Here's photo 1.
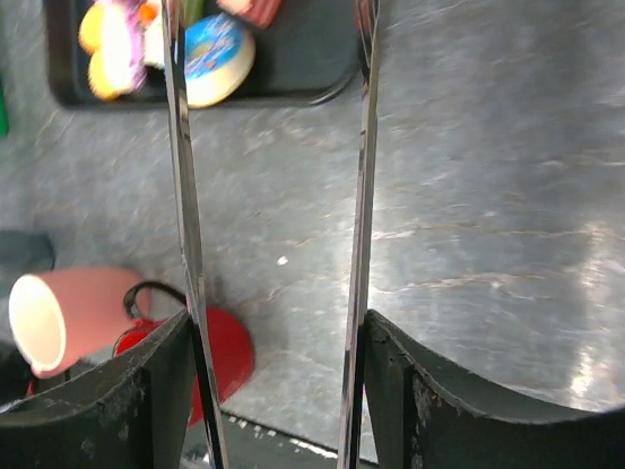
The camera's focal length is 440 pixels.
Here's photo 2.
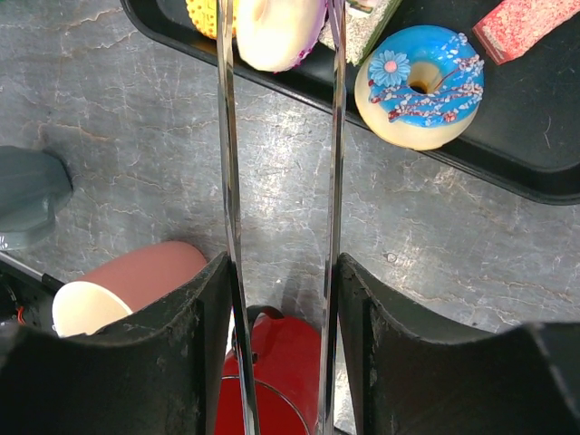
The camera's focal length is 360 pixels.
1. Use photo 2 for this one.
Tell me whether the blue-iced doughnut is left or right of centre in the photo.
right
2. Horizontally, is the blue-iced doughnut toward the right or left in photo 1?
left
